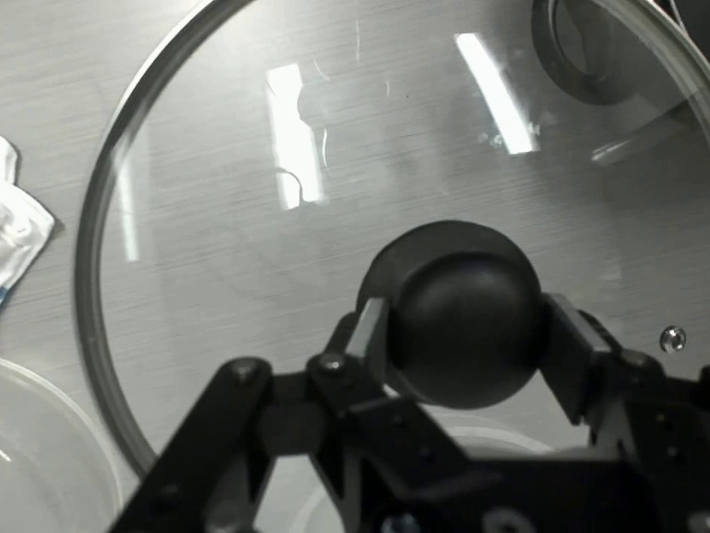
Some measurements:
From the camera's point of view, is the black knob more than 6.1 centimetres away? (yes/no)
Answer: yes
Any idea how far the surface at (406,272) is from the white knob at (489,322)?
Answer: white knob not found
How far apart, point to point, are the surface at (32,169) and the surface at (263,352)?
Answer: approximately 20.9 centimetres
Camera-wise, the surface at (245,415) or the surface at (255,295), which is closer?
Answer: the surface at (245,415)
